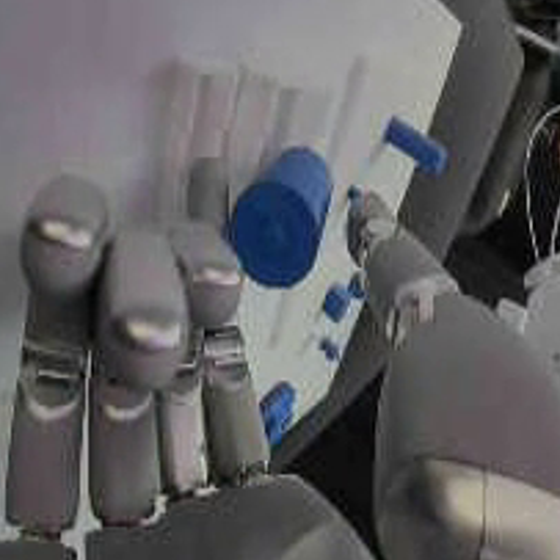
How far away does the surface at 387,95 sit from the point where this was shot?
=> 9.1in
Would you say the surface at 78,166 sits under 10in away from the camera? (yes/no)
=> yes
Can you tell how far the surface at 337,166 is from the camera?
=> 8.7in
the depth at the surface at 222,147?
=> 5.7in
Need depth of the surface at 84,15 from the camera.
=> 3.5in
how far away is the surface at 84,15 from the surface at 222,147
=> 2.7in
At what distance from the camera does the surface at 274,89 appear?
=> 6.1in
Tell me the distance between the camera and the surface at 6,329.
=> 4.5in
